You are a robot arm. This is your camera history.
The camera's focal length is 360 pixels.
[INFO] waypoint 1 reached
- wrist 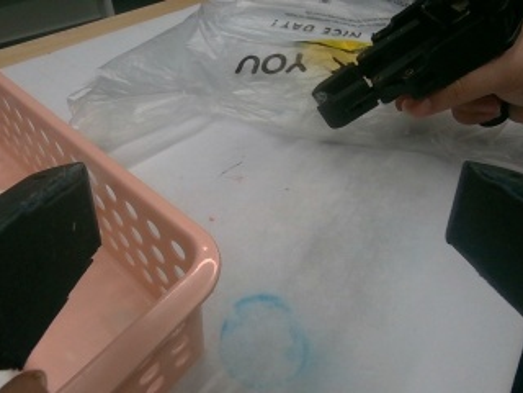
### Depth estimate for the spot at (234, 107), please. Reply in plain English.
Looks like 32.9cm.

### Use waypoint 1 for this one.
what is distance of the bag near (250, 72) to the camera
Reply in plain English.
Depth: 37.3cm.

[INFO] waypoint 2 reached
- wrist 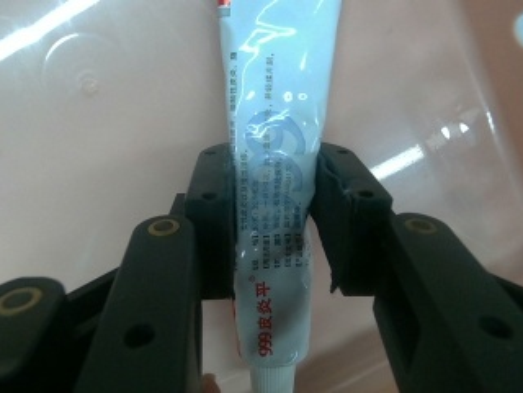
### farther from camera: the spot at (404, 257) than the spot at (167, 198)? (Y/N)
N.

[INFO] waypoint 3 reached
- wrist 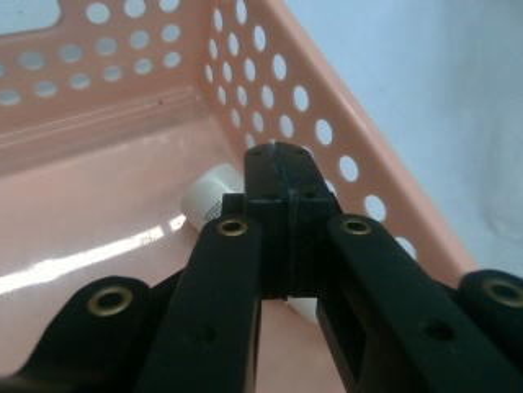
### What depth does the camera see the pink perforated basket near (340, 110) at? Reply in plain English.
10.8cm.

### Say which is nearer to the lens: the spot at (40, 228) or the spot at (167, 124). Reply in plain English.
Looks like the spot at (40, 228).

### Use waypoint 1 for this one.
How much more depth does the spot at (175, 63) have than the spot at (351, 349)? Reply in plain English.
19.7cm.

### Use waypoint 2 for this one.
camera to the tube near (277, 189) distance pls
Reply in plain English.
I'd estimate 9.0cm.

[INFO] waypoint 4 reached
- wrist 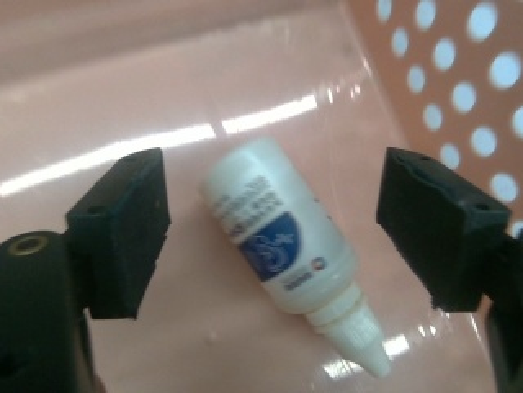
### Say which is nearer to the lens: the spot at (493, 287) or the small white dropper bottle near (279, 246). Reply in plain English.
Should be the spot at (493, 287).

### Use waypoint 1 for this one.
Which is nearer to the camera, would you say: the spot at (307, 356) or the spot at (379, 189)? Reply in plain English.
The spot at (307, 356) is nearer.

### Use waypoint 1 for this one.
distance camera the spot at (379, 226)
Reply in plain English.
Looks like 23.7cm.

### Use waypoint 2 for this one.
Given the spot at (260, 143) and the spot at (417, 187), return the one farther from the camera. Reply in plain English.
The farther one is the spot at (417, 187).

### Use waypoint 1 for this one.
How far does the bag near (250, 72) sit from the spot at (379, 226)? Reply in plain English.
22.2cm or so.

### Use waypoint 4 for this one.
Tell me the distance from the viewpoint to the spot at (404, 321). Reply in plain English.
13.3cm or so.

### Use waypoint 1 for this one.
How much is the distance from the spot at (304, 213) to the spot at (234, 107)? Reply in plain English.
Roughly 13.9cm in a straight line.

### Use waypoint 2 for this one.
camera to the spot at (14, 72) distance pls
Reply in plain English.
Its depth is about 9.3cm.

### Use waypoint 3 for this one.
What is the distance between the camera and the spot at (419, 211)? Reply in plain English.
I'd estimate 9.6cm.

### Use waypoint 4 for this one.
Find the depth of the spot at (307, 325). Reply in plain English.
The spot at (307, 325) sits about 12.9cm away.

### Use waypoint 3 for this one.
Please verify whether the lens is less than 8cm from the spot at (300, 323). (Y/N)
N.

